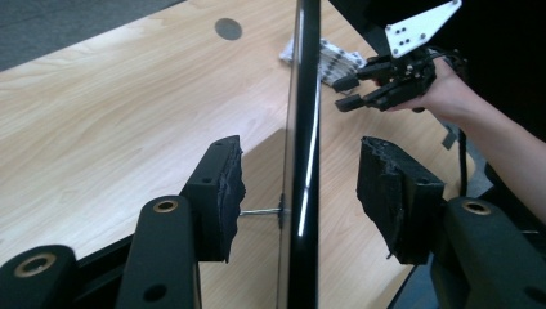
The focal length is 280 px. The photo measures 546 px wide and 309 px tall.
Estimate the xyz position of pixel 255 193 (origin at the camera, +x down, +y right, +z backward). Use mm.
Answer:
(58, -26, -416)

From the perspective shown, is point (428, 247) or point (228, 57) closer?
point (428, 247)

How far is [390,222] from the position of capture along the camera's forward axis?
81 mm

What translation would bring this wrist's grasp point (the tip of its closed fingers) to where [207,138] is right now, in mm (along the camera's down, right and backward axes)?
(-26, -108, -310)

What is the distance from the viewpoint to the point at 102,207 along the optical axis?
35.0cm

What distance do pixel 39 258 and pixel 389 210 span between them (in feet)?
0.276

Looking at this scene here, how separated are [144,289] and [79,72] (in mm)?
455

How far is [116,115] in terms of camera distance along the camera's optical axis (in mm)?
393

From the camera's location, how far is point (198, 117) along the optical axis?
42.9 centimetres

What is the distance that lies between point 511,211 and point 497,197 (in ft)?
0.092

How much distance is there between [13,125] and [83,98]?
0.275ft

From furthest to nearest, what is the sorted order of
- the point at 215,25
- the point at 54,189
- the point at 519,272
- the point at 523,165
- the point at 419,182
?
the point at 215,25, the point at 523,165, the point at 54,189, the point at 419,182, the point at 519,272

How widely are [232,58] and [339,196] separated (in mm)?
295

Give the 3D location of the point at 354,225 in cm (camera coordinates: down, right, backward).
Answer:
(11.5, 13.1, -44.8)

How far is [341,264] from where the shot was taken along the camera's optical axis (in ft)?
1.380

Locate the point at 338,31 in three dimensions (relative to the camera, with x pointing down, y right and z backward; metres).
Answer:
(-0.258, 0.136, -0.583)

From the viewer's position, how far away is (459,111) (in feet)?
1.308

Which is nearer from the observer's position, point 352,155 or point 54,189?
point 54,189

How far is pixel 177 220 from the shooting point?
0.064 m

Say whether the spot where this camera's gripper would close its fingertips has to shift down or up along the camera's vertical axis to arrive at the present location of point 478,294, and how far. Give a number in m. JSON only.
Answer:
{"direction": "down", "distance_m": 0.024}

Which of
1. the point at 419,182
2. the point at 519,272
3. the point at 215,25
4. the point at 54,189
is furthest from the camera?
the point at 215,25

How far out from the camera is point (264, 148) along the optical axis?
1.459 ft

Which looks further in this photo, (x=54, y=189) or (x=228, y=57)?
(x=228, y=57)

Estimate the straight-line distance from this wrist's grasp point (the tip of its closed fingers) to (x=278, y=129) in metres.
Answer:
0.354

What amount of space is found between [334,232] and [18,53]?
1261 mm

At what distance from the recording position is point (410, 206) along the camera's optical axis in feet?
0.239

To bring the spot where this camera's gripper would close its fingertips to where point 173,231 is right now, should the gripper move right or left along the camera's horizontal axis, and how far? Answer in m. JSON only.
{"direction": "left", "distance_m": 0.031}
